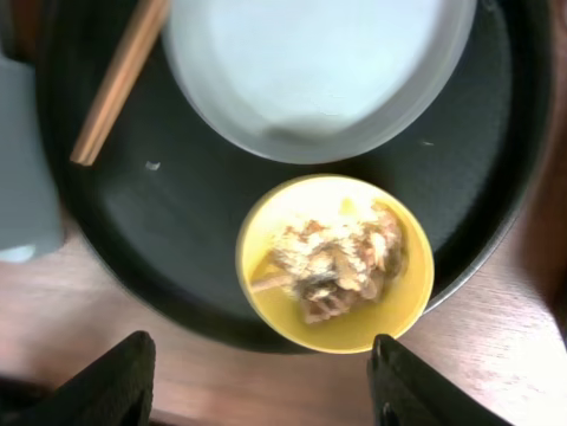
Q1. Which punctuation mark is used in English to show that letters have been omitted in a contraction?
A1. The apostrophe is used to show omitted letters in a contraction.

Q2. Can you tell how far the yellow bowl at <403, 301> is from the camera?
A2. 26.1 cm

Q3. Kindly provide the distance between the spot at pixel <318, 322> and the round black tray at <121, 237>.
A3. 19.2 cm

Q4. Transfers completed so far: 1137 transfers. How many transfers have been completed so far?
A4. A total of 1137 transfers have been completed so far.

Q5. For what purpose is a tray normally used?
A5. Carrying or serving items.

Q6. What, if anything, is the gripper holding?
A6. Nothing.

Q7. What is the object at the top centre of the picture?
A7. It is a round, pale grey dish.

Q8. Is the round black tray at <121, 237> more than 84 cm from where the picture was taken? Return a boolean.
A8. false

